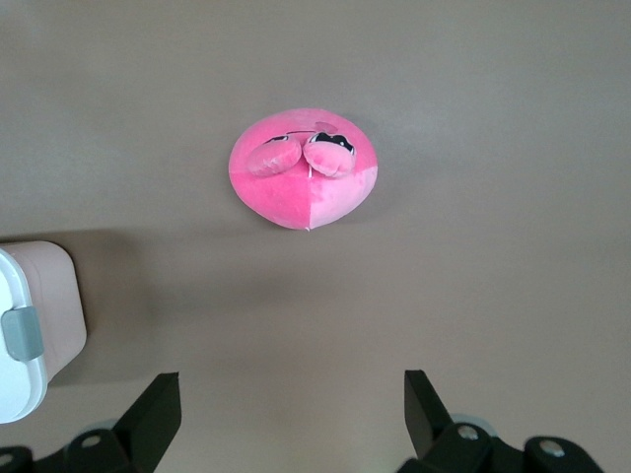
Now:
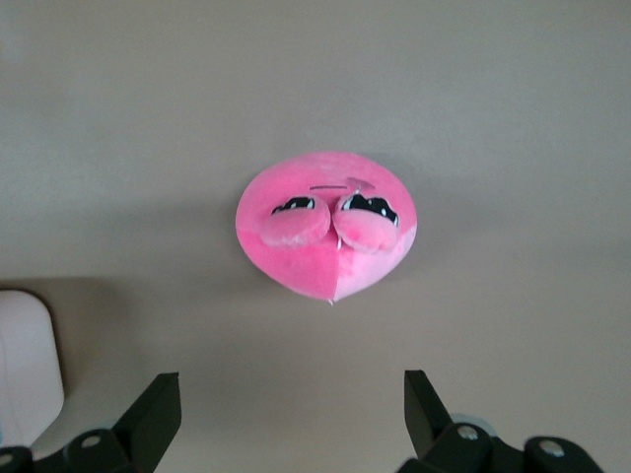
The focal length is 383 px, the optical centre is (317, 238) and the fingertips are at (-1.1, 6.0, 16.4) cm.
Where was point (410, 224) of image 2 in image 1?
[370, 164]
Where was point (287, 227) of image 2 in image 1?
[267, 153]
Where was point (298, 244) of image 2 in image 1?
[275, 166]
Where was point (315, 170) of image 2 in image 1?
[291, 120]
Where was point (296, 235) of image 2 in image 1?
[274, 158]
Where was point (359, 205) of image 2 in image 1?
[323, 139]
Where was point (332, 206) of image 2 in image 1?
[303, 142]
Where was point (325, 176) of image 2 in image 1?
[299, 124]
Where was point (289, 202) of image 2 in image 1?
[269, 140]
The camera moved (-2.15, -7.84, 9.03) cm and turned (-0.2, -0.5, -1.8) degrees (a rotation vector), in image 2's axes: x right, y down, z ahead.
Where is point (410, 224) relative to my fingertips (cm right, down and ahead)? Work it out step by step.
Same point in image 1: (370, 164)
Lens distortion: small
Corrected for the turn = (370, 164) rotated by (0.2, 0.5, 1.8) degrees = (376, 164)
Disparity in y = 164 − 224 = -60 px
Pixels from centre = 164 − 238 = -74 px
Depth = (focal length × move down − pixels from centre × move ahead) ÷ disparity = (383 × (-7.84) − (-74) × 9.03) ÷ (-60) = (-3002.72 − (-668.22)) ÷ (-60) = -2334.5 ÷ (-60) = 38.9 cm
Right of the camera = (x − centre x) × depth ÷ focal length = (410 − 317) × 38.9 ÷ 383 = 9.4 cm
Down from the camera = (y − centre y) × depth ÷ focal length = (224 − 238) × 38.9 ÷ 383 = -1.4 cm
From the fingertips = (right, down, depth) − fingertips = (9.4, -1.4, 38.9) − (-1.1, 6.0, 16.4) = (10.5, -7.4, 22.5) cm
Between the fingers? no
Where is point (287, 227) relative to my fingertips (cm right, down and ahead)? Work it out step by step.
Same point in image 1: (267, 153)
Lens distortion: small
Corrected for the turn = (267, 153) rotated by (0.2, 0.5, 1.8) degrees = (273, 150)
Disparity in y = 150 − 227 = -77 px
Pixels from centre = 150 − 238 = -88 px
Depth = (focal length × move down − pixels from centre × move ahead) ÷ disparity = (383 × (-7.84) − (-88) × 9.03) ÷ (-77) = (-3002.72 − (-794.64)) ÷ (-77) = -2208.08 ÷ (-77) = 28.7 cm
Right of the camera = (x − centre x) × depth ÷ focal length = (287 − 317) × 28.7 ÷ 383 = -2.2 cm
Down from the camera = (y − centre y) × depth ÷ focal length = (227 − 238) × 28.7 ÷ 383 = -0.8 cm
From the fingertips = (right, down, depth) − fingertips = (-2.2, -0.8, 28.7) − (-1.1, 6.0, 16.4) = (-1.1, -6.8, 12.3) cm
Between the fingers? no
